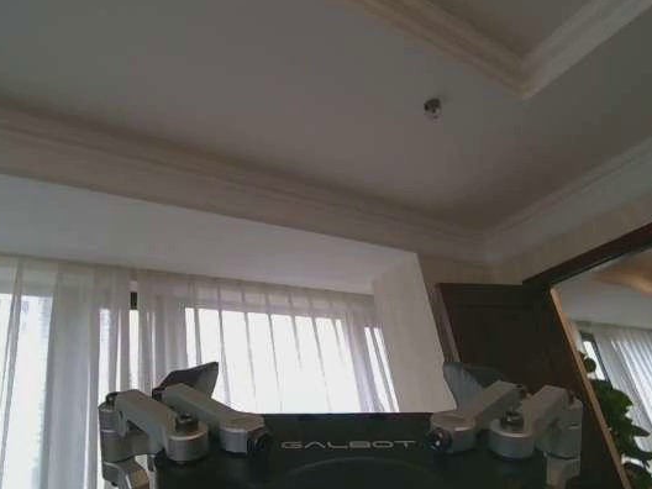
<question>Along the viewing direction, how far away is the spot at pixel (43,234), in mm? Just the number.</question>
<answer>2054</answer>
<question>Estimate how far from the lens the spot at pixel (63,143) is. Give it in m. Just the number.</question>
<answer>1.785</answer>
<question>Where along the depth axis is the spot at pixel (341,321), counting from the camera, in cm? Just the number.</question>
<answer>342.8</answer>
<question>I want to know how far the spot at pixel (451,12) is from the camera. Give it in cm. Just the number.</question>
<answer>179.2</answer>
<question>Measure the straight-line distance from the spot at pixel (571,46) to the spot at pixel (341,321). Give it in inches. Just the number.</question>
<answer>85.1</answer>
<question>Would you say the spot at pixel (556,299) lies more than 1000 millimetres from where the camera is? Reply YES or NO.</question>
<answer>YES</answer>
